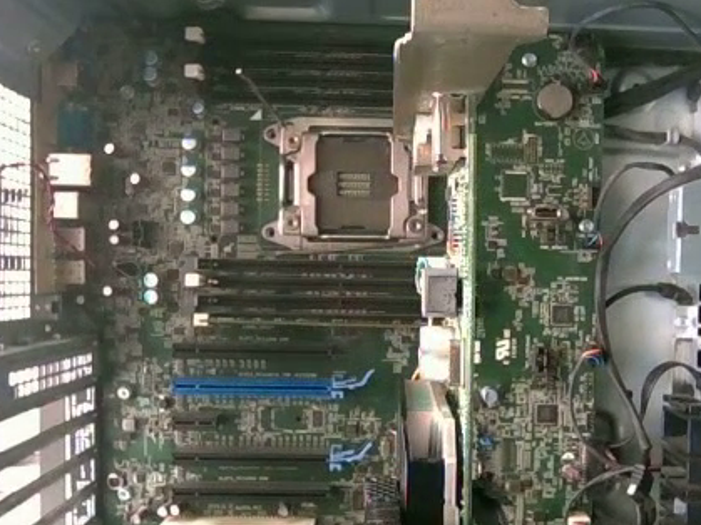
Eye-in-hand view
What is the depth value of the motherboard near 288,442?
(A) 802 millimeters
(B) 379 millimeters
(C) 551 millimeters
(B)
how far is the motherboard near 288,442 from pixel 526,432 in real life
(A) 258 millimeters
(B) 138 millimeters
(B)
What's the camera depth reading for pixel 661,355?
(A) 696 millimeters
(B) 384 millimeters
(B)
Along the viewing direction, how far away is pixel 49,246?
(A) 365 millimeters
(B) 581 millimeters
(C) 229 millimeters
(A)
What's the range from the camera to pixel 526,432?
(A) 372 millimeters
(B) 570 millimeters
(A)
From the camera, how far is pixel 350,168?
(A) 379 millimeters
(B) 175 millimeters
(A)
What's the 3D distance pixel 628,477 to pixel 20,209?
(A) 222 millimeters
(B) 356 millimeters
(B)
